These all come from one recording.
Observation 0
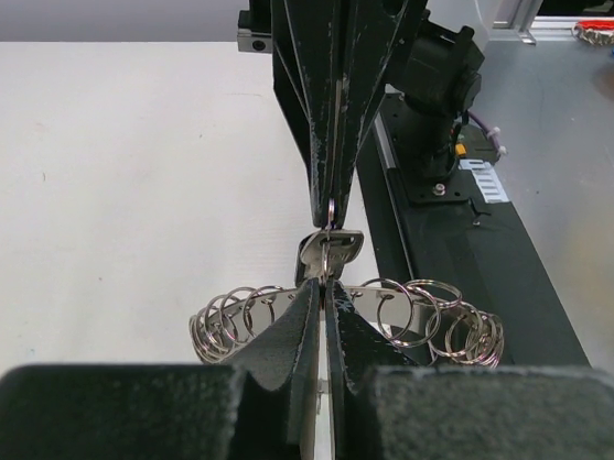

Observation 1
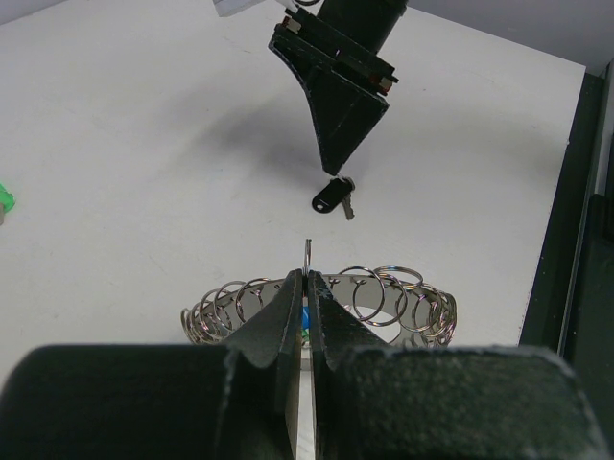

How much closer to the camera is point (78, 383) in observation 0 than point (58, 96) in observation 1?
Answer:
38 cm.
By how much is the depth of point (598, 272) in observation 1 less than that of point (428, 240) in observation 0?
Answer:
10 cm.
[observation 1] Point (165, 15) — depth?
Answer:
54 cm.
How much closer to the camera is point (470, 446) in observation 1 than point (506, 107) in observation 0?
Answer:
56 cm.
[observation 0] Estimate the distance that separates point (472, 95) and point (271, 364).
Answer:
42 cm.
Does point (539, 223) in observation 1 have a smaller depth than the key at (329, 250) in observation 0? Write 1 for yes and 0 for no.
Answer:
0
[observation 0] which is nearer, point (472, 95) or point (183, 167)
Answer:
Point (472, 95).
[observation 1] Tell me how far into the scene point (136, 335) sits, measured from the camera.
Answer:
27 cm.
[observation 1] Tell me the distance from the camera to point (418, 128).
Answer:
44 cm.
